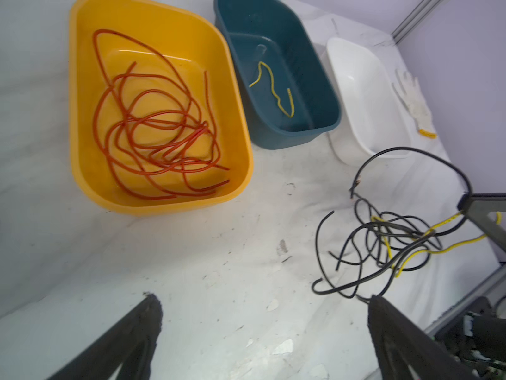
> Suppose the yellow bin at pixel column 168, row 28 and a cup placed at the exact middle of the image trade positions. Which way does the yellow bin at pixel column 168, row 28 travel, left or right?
right
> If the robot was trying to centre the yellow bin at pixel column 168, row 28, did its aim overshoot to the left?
no
